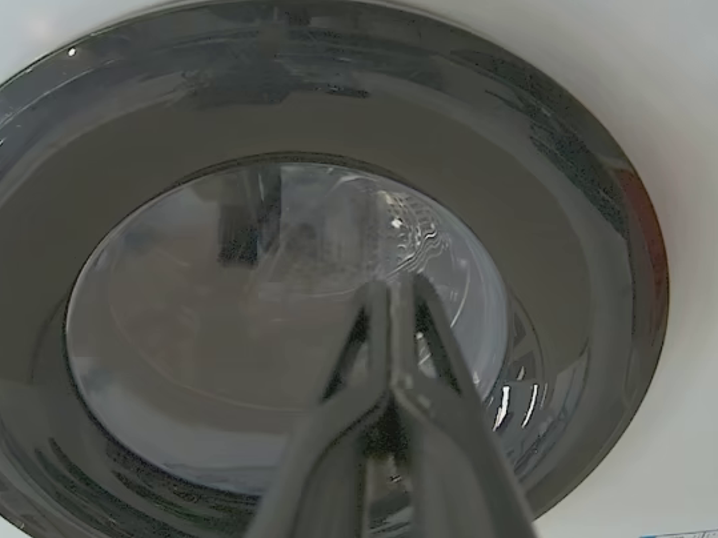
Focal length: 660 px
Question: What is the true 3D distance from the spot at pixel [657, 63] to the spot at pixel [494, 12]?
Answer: 4.3in

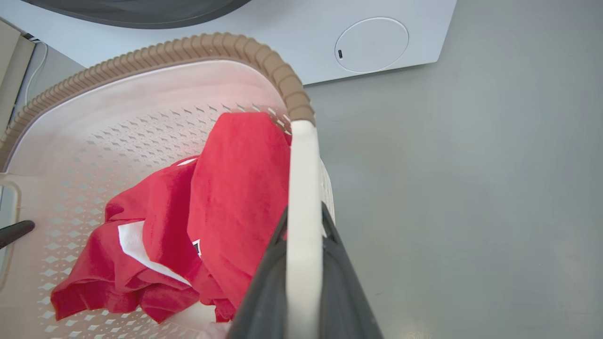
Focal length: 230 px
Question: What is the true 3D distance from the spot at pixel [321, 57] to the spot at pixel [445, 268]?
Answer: 14.8in

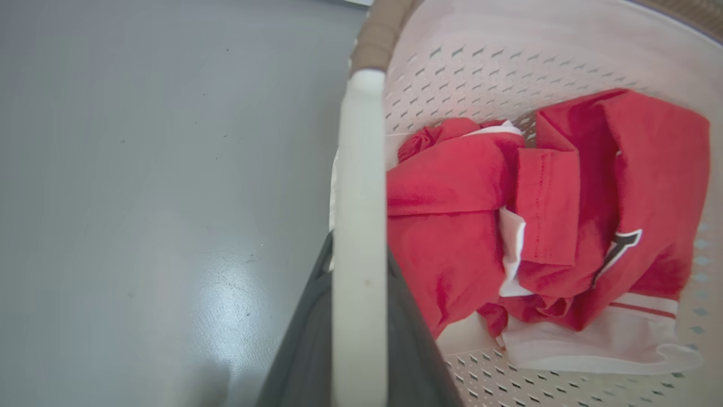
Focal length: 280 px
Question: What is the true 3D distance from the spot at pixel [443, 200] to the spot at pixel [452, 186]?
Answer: 0.4in

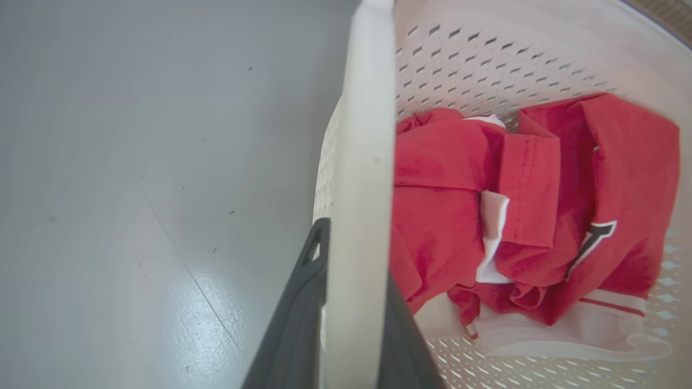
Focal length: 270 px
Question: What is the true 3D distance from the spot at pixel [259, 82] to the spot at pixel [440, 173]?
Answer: 6.8in

